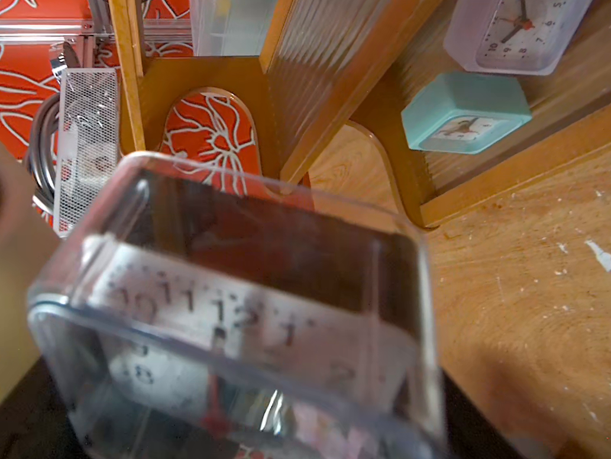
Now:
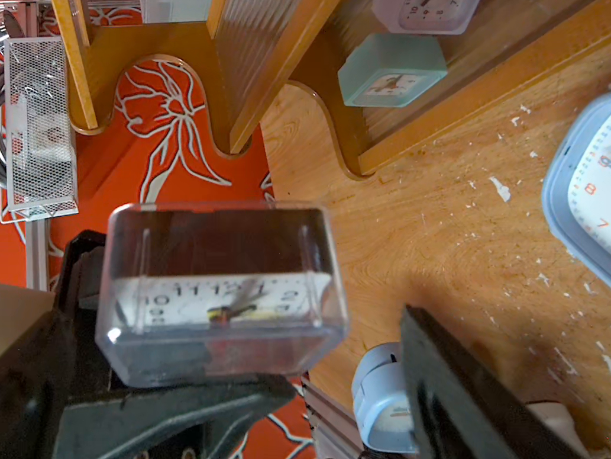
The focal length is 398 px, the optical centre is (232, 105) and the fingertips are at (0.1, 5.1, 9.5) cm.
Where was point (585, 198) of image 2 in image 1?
out of view
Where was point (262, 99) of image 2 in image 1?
[321, 135]
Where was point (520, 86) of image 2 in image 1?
out of view
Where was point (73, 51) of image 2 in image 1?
[130, 79]
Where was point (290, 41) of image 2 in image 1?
[357, 74]
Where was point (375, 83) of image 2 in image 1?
[445, 125]
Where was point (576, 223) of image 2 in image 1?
out of view
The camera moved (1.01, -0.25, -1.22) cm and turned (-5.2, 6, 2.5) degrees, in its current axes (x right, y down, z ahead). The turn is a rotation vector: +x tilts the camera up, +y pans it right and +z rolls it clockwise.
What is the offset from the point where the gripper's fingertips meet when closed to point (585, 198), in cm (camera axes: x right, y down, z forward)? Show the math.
In image 1: out of view, so can't triangulate
Estimated depth ≈ 21.5 cm
Right of the camera ≈ 19.1 cm
Down from the camera ≈ 4.7 cm
Offset = (right, down, depth) - fingertips = (19.1, 4.7, 21.5) - (0.1, 5.1, 9.5) = (19.0, -0.4, 12.0) cm
Between the fingers? no
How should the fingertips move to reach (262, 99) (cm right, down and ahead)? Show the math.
In image 1: (321, 135)
Lens distortion: small
Corrected for the turn = (321, 135) rotated by (5.2, -6, -2.5) degrees = (278, 96)
Disparity in x = 278 - 262 = 16 px
Pixels from centre = 278 - 232 = 46 px
Depth = (focal length * move right - pixels from centre * move ahead) / disparity = (398 * 1.01 - 46 * (-1.22)) / 16 = (401.98 - (-56.12)) / 16 = 458.1 / 16 = 28.6 cm
Right of the camera = (x - centre x) * depth / focal length = (262 - 232) * 28.6 / 398 = 2.2 cm
Down from the camera = (y - centre y) * depth / focal length = (99 - 105) * 28.6 / 398 = -0.4 cm
Offset = (right, down, depth) - fingertips = (2.2, -0.4, 28.6) - (0.1, 5.1, 9.5) = (2.1, -5.5, 19.1) cm
Between the fingers? no
